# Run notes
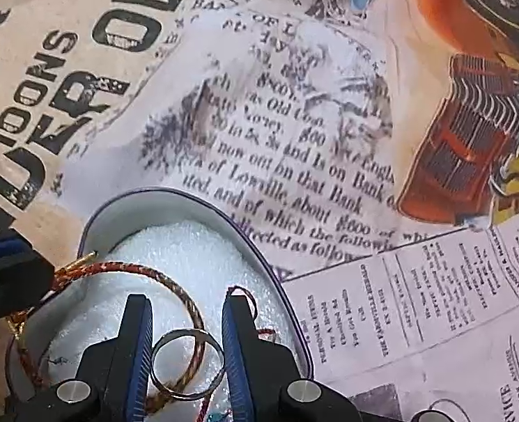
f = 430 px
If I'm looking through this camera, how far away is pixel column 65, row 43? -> 22.2 cm.
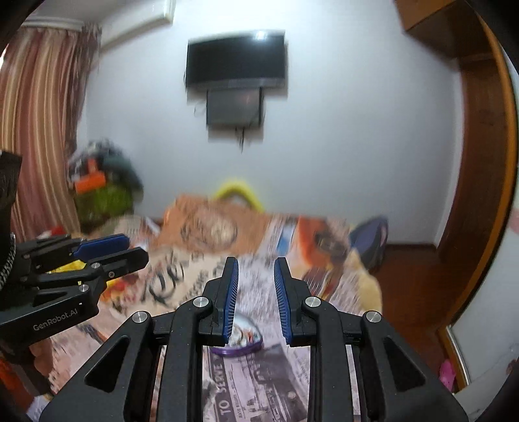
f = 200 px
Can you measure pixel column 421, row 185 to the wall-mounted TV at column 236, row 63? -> 177.9 cm.
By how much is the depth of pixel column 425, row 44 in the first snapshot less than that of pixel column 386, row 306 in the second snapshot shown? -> 65.8 cm.
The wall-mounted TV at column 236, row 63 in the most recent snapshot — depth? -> 110.5 cm.
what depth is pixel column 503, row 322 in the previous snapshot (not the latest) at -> 16.1 cm.
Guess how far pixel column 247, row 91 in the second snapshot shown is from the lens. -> 118.3 cm.
